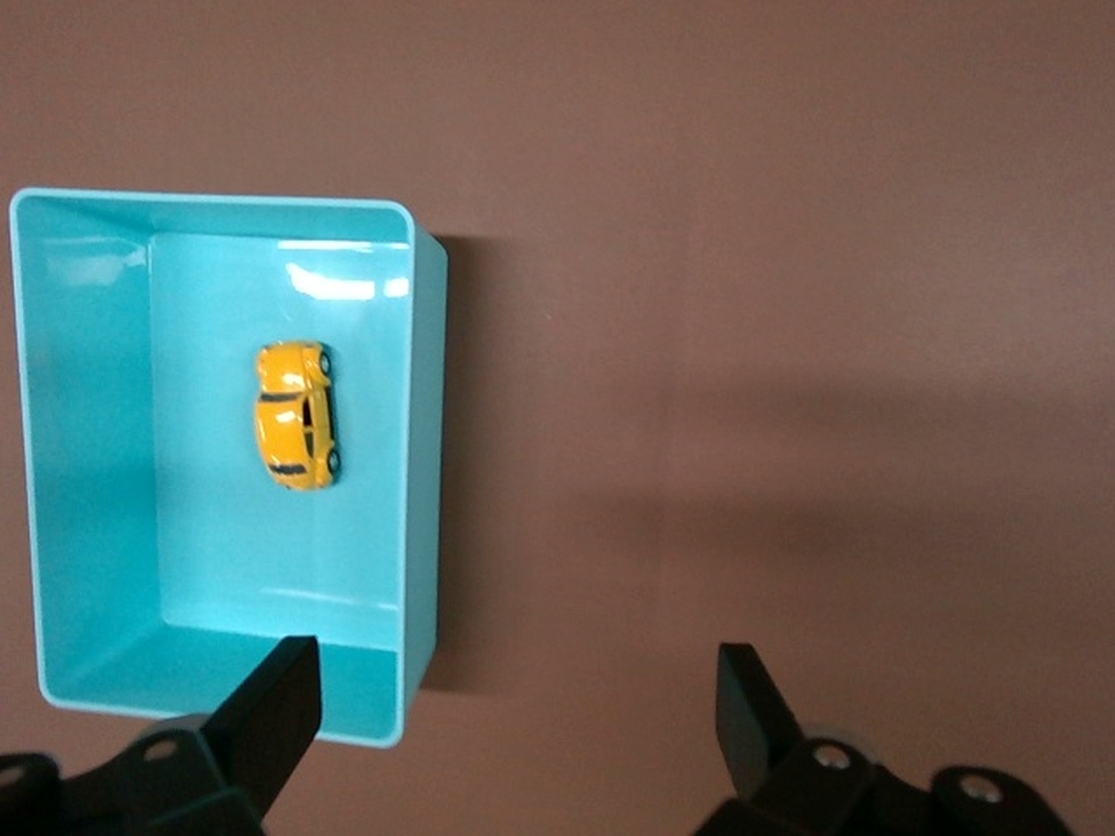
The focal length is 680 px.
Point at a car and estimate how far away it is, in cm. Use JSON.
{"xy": [298, 417], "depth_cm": 45.1}
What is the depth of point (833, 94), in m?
0.422
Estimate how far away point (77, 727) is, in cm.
54.7
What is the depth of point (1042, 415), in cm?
43.5
